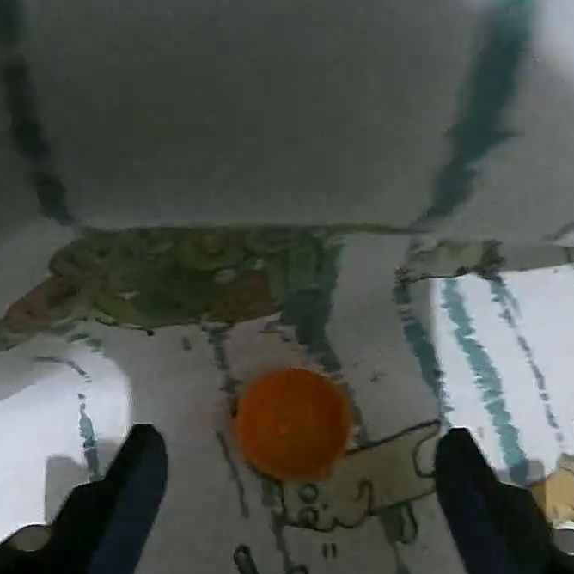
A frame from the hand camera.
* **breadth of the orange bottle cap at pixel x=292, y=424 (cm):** 3
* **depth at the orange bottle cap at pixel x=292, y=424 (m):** 0.14
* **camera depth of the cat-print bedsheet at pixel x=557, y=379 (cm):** 15
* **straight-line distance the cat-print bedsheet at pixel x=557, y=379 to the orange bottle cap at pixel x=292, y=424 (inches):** 3
